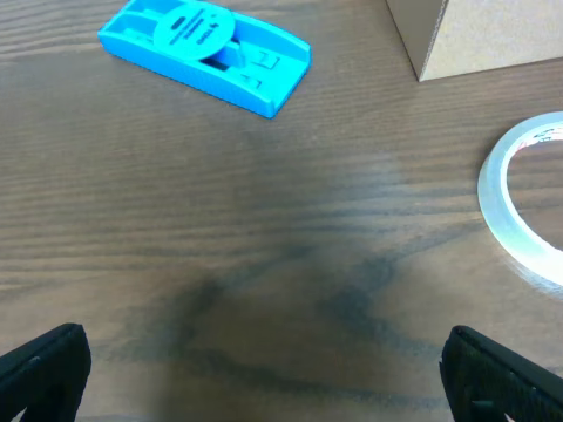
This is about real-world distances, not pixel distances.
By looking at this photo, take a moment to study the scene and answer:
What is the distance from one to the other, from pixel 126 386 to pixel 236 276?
0.073m

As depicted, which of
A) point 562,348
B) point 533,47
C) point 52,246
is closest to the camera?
point 562,348

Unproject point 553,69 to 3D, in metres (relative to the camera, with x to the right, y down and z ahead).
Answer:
(0.161, -0.084, 0.233)

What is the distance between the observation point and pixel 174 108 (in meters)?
0.243

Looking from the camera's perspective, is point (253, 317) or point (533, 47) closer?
point (253, 317)

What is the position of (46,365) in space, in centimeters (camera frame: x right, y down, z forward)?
(-4.9, 3.2, 7.7)

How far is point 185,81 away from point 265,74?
5.3 cm

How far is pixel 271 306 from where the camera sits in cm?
18.6

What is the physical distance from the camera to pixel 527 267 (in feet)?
0.608

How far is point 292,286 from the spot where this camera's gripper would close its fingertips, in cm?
9.5

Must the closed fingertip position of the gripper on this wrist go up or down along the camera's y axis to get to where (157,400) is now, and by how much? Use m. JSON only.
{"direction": "down", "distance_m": 0.053}

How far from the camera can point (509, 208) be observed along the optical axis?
7.22 inches

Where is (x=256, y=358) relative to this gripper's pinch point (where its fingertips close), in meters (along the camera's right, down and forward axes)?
(-0.006, 0.035, 0.081)

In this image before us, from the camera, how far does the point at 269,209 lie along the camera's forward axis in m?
0.208

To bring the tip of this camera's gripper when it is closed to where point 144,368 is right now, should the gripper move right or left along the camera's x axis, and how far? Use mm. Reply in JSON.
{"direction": "left", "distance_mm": 59}

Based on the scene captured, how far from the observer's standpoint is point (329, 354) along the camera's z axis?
175 mm

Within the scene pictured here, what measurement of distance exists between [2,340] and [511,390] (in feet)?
0.729

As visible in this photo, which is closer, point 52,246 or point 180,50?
point 52,246

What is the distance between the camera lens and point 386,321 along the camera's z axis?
0.589 feet

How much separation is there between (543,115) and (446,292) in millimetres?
114

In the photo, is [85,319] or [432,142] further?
[432,142]

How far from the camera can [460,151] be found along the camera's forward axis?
8.43 inches

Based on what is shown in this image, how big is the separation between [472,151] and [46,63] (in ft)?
0.969

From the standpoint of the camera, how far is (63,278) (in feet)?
0.655

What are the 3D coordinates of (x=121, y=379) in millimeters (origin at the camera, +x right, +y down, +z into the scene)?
(-76, 80, 176)

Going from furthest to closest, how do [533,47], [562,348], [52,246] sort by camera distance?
[533,47]
[52,246]
[562,348]

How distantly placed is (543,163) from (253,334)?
0.577ft
